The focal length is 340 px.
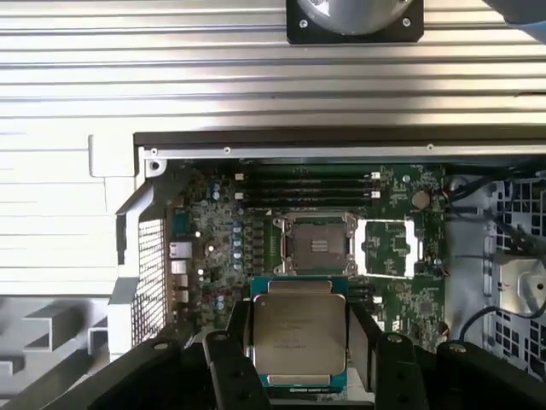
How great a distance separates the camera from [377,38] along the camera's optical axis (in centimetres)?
38.8

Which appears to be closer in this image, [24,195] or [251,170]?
[251,170]

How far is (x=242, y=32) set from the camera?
0.392 metres

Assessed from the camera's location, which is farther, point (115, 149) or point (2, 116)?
point (2, 116)

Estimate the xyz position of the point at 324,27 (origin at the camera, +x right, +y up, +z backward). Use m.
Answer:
(0.059, 0.208, -0.385)

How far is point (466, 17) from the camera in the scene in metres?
0.389

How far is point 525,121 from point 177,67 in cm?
41.4

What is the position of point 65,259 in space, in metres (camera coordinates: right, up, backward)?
(-0.253, -0.061, -0.405)

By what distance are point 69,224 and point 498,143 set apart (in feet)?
1.448

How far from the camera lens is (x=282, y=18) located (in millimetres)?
390

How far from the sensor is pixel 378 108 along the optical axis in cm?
39.3

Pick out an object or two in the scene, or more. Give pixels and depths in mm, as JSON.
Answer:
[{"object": "open socket", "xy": [317, 248], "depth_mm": 377}, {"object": "cpu", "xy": [299, 333], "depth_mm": 155}]

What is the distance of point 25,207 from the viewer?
1.326 feet

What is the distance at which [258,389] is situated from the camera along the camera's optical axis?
8.4cm

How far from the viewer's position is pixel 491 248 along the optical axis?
0.390 meters

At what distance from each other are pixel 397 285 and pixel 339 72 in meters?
0.255

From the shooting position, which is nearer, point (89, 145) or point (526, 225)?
point (89, 145)

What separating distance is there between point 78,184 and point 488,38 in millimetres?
514
